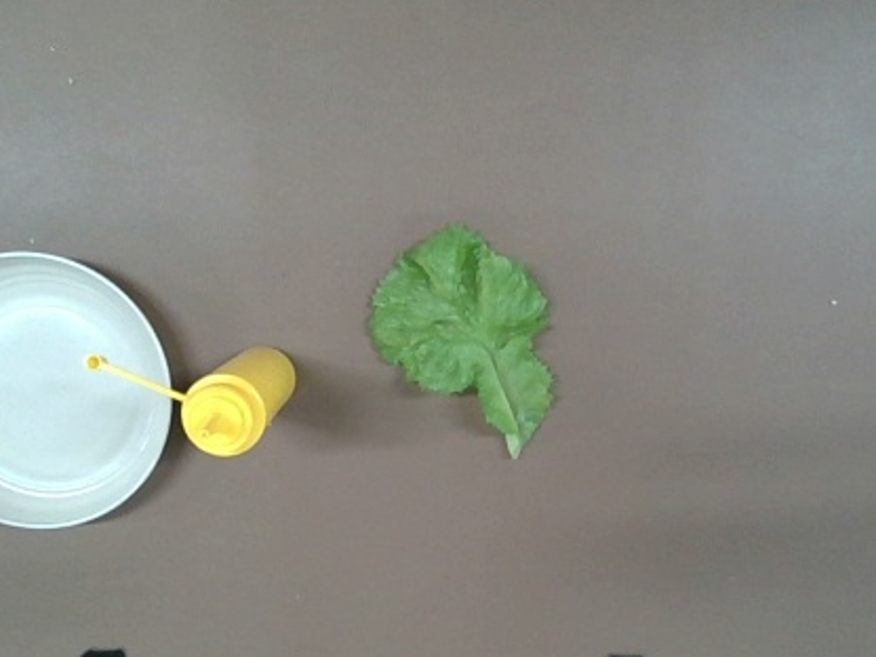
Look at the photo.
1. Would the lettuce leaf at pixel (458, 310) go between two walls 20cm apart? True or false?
True
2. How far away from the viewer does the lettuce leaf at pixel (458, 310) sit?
57cm
